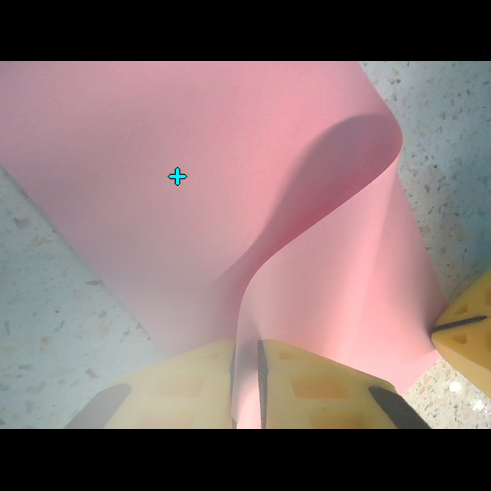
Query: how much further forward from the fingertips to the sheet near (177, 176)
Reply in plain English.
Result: Something like 0.5in.
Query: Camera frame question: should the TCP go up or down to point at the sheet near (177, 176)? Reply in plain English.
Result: Camera frame says up.
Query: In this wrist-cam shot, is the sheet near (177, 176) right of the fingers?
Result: No
